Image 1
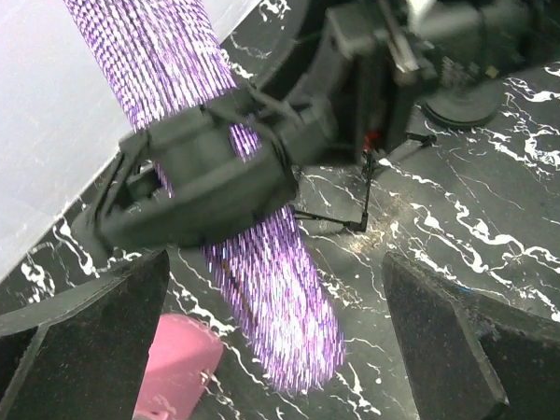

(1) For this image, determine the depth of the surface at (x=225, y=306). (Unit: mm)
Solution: Around 485 mm.
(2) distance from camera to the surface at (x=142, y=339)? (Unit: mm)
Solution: Around 122 mm.
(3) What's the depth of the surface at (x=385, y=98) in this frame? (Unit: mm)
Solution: Around 172 mm.
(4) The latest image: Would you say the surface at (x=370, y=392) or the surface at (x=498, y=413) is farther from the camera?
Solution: The surface at (x=370, y=392).
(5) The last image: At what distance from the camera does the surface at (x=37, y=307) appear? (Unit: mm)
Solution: Around 87 mm.
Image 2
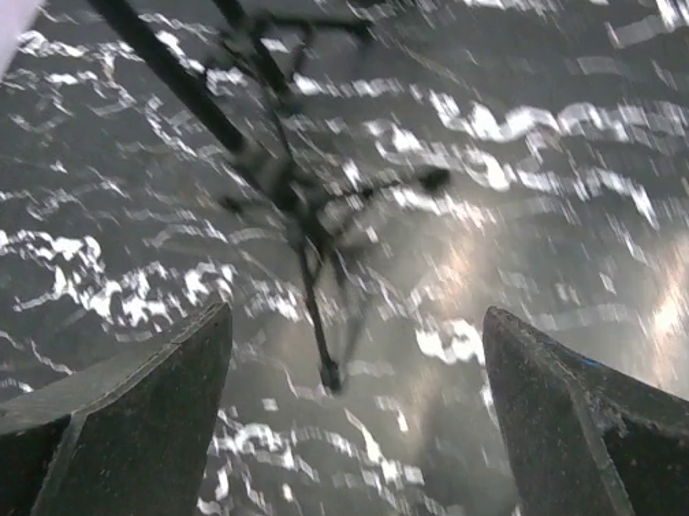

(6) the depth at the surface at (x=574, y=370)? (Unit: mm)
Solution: Around 94 mm.
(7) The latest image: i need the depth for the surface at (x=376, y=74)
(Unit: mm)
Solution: Around 445 mm.
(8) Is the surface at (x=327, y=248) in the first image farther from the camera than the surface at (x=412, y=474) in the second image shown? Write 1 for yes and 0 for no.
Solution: 1
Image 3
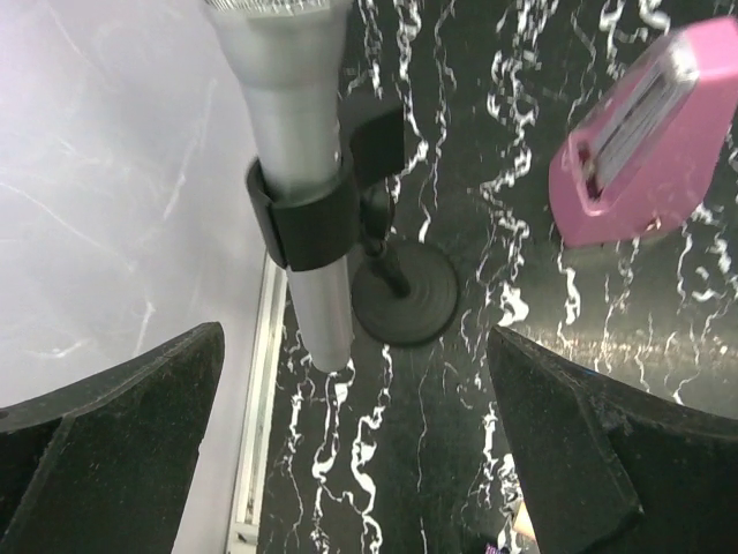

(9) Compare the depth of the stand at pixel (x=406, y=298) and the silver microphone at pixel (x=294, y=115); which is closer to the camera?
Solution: The silver microphone.
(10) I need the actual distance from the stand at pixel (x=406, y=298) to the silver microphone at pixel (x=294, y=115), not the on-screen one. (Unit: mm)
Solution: Around 306 mm.
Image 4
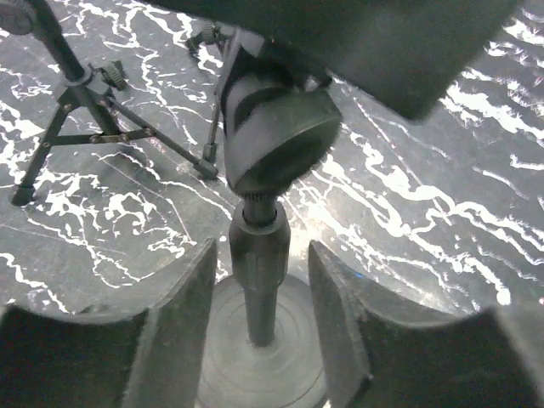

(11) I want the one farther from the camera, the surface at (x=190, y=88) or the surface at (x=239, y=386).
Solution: The surface at (x=190, y=88).
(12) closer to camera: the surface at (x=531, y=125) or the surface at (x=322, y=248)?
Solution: The surface at (x=322, y=248).
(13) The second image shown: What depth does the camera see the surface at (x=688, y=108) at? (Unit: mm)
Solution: Around 368 mm.
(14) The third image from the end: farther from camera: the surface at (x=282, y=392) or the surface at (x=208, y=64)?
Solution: The surface at (x=208, y=64).
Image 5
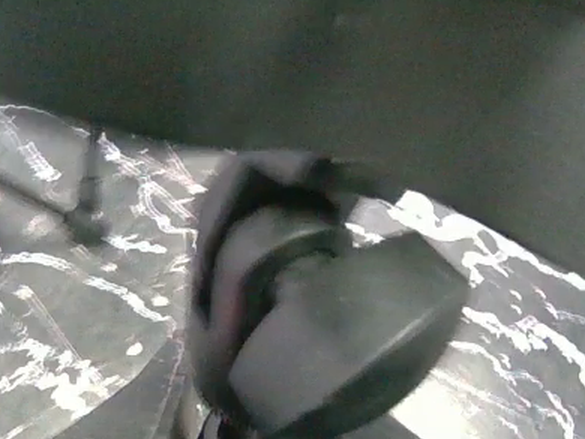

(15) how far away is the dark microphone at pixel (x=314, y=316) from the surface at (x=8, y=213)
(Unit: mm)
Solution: Around 268 mm.
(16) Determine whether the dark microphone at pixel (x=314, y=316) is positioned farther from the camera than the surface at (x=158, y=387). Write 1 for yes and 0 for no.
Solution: 0
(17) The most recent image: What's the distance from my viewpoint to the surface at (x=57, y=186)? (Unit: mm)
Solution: Around 303 mm.
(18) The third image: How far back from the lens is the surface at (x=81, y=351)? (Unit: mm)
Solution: Around 309 mm.
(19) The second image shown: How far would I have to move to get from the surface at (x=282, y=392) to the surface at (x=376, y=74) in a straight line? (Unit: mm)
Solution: Around 267 mm.
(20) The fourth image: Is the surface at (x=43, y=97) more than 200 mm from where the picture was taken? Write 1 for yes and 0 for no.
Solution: 1
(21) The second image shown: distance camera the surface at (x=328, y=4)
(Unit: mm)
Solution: Around 483 mm.
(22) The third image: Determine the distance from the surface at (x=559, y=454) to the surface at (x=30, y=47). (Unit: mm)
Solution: Around 349 mm.
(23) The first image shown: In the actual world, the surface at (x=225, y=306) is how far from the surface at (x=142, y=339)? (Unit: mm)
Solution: Around 375 mm.
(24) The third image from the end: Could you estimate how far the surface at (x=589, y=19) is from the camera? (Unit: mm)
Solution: Around 482 mm.
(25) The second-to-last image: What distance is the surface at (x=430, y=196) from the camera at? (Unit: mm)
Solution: Around 303 mm.
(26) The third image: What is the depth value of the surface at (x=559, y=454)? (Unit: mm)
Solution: Around 95 mm.
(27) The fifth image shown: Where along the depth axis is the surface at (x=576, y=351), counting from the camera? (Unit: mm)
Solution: Around 312 mm.
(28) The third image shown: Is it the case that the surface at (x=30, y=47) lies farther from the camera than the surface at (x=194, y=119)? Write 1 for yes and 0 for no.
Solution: 0
